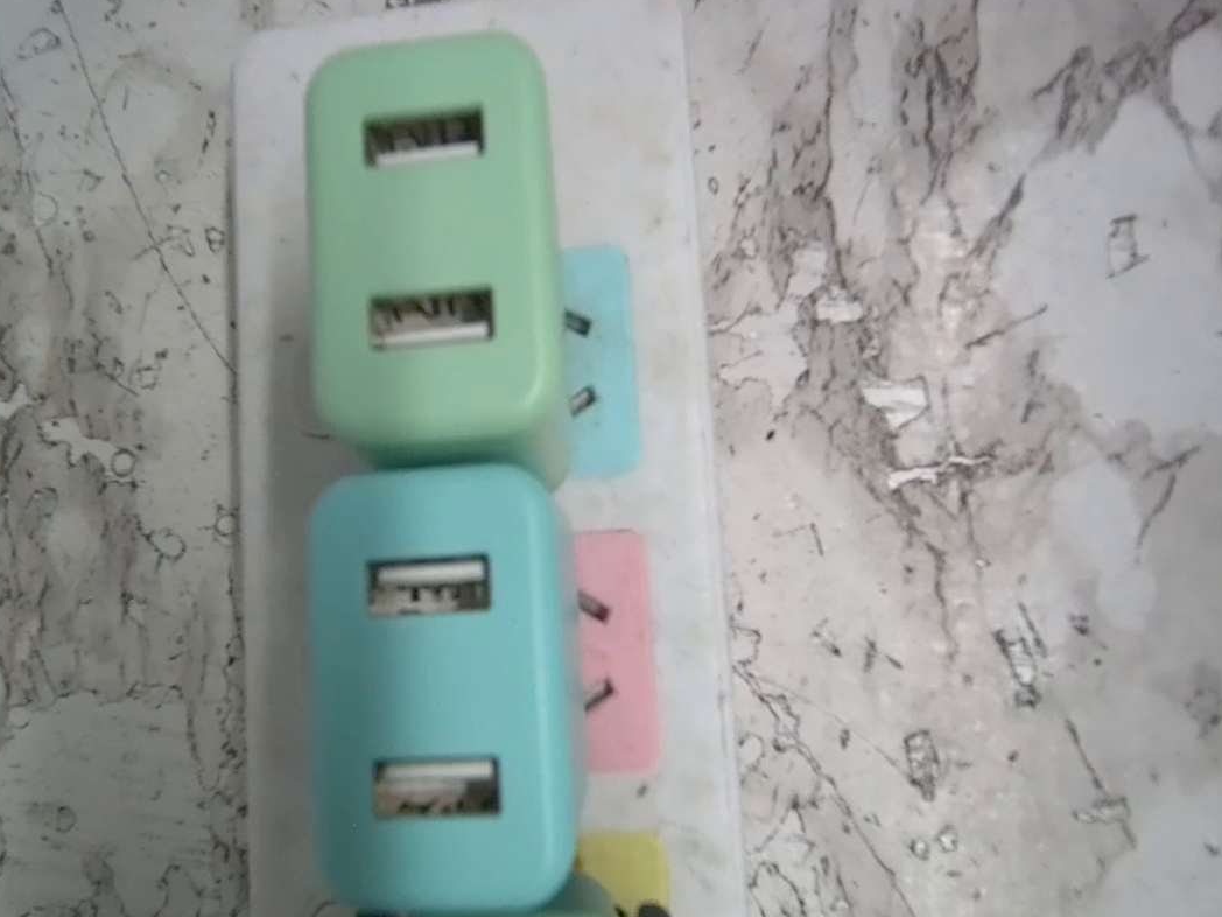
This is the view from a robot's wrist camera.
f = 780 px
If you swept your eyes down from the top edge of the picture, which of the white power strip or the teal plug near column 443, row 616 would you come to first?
the white power strip
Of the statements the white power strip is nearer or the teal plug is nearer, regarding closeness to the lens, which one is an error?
the white power strip is nearer
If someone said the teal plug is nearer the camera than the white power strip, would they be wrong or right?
right
